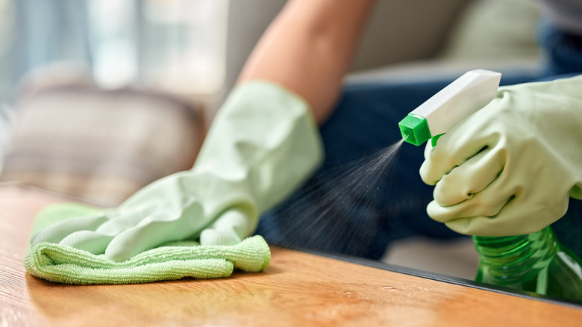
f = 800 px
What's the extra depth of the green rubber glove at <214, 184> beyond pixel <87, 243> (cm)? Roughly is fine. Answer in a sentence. My estimate is 11cm.
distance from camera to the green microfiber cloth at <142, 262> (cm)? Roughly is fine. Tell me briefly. Estimated at 58cm.
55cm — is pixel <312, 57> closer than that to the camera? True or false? False
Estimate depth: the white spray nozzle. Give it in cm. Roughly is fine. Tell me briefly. Roughly 55cm from the viewpoint.
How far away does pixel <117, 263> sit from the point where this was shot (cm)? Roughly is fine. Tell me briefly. Depth: 58cm.
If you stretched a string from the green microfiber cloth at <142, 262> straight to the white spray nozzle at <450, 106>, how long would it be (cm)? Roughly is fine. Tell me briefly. About 25cm apart.
